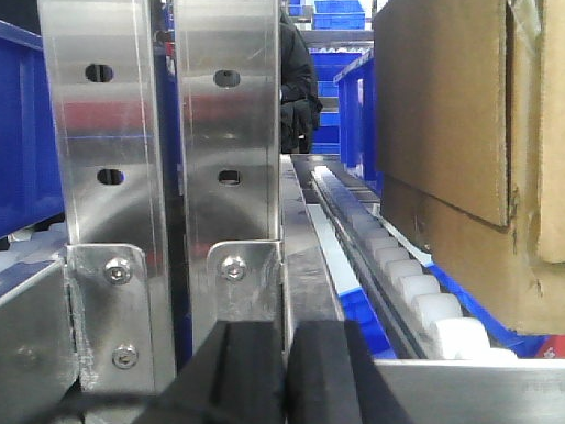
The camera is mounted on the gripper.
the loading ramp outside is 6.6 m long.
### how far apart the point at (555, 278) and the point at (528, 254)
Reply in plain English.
Between the point at (555, 278) and the point at (528, 254), the distance is 0.019 meters.

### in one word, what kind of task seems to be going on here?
logistics

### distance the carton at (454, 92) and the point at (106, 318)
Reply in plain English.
The estimated distance from the point at (106, 318) to the carton at (454, 92) is 0.229 meters.

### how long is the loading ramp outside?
6.6 m

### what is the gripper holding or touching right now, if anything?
it doesn't look like the gripper is holding anything.

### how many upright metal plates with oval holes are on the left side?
two

